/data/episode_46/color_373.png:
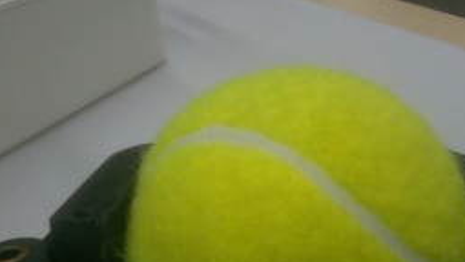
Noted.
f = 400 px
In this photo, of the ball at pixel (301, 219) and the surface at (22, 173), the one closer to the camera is the ball at pixel (301, 219).
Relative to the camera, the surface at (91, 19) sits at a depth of 28 cm.
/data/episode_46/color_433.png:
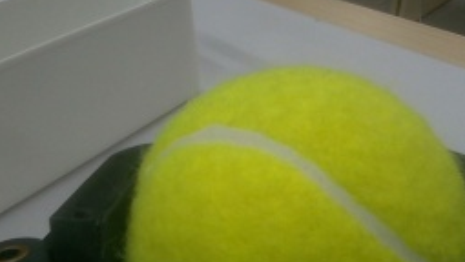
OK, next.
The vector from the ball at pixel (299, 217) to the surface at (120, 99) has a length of 25 cm.
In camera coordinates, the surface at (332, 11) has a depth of 50 cm.
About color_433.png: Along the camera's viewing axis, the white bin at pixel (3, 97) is 22 cm out.
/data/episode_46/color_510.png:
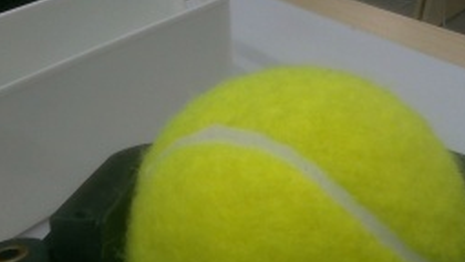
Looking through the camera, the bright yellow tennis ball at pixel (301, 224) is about 5 cm away.
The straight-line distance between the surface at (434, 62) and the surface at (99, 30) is 29 cm.
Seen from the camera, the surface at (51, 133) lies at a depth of 22 cm.
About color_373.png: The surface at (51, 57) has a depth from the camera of 27 cm.
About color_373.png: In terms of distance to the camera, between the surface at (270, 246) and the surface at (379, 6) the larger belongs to the surface at (379, 6).
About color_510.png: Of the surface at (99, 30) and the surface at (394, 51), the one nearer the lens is the surface at (99, 30).
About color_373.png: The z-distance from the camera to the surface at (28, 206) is 24 cm.
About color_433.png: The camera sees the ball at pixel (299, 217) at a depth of 5 cm.
